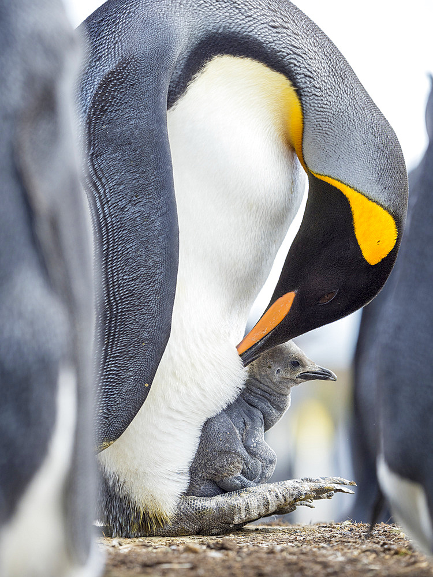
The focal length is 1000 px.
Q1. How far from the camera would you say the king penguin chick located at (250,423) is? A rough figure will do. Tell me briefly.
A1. Looking through the camera, the king penguin chick located at (250,423) is about 0.83 metres away.

